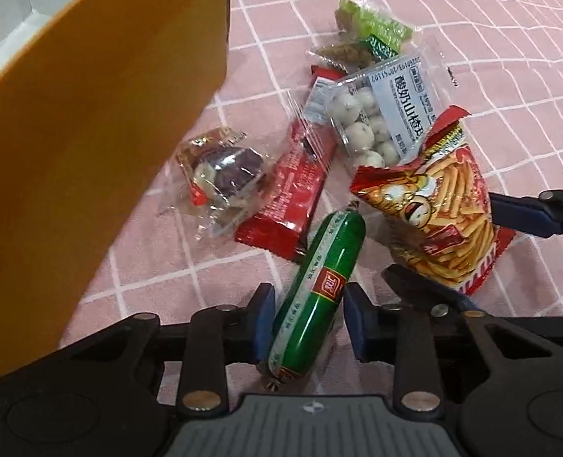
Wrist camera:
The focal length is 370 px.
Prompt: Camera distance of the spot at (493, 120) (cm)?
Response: 22.8 cm from the camera.

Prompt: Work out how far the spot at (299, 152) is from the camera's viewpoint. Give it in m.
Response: Close to 0.187 m.

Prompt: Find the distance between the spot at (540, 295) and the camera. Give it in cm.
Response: About 18.3 cm from the camera.

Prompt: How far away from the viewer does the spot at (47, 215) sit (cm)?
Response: 11.6 cm, roughly.

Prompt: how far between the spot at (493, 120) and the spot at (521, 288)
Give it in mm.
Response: Roughly 123 mm in a straight line.

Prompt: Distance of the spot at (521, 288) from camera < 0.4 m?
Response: Yes

